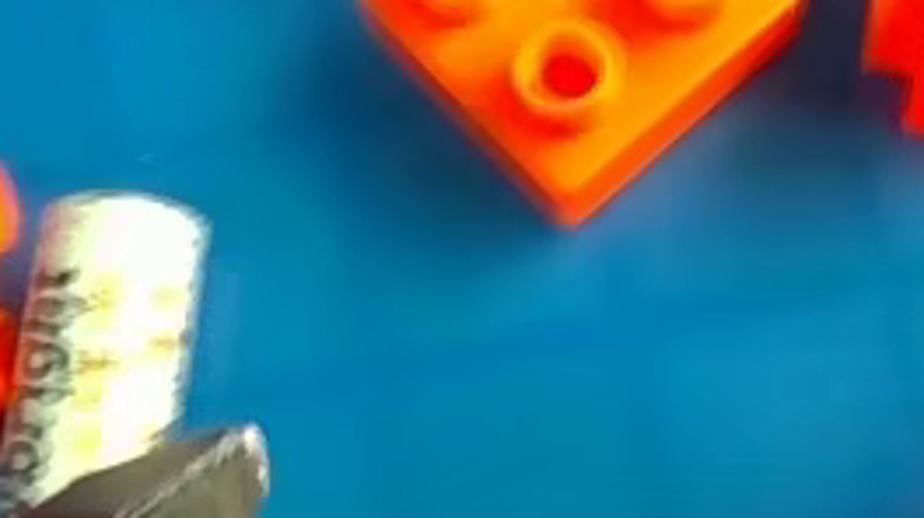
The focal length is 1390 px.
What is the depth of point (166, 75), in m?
0.136
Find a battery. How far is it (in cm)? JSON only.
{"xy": [106, 341], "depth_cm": 11.6}
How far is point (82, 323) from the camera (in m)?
0.115
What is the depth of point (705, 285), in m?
0.126
